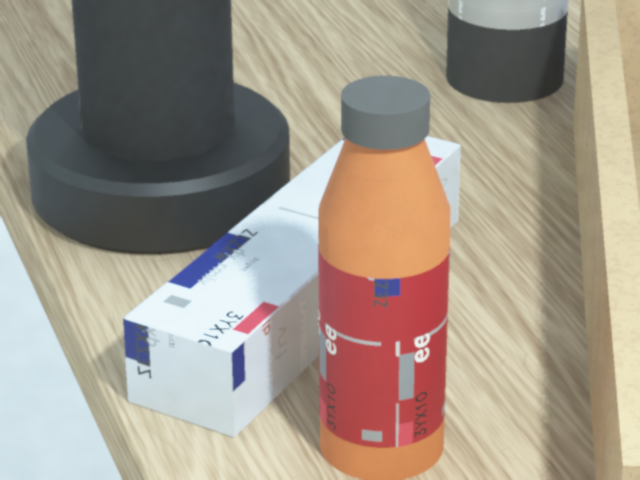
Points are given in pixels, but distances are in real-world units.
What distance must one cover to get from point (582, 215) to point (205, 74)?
0.571ft

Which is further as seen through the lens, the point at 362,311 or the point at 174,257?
the point at 174,257

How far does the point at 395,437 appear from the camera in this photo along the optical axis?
2.299 feet

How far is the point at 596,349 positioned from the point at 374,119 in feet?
0.472

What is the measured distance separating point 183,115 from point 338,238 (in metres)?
0.197

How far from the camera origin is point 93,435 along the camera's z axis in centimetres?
215.7

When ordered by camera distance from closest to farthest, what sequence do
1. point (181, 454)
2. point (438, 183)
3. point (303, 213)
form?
1. point (438, 183)
2. point (181, 454)
3. point (303, 213)

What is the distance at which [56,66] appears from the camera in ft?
3.344

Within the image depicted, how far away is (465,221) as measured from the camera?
87.5 centimetres

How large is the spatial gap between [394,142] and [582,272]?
210 mm

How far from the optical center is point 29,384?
7.364 feet

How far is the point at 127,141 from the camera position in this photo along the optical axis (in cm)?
84.9

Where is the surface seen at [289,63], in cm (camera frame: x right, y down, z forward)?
(-1.6, -9.2, 102.0)

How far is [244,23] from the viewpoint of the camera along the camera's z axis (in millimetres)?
1065

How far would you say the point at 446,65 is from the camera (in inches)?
39.43

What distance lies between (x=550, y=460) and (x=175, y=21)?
0.247m

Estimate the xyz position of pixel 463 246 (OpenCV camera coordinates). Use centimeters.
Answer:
(6.2, 0.3, 85.6)

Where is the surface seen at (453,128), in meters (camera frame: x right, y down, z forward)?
(0.065, -0.054, 0.954)

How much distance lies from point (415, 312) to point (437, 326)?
0.048 ft

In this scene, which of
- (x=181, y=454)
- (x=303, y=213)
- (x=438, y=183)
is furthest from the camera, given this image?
(x=303, y=213)

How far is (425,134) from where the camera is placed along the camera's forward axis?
2.158 feet

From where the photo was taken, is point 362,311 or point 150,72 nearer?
point 362,311
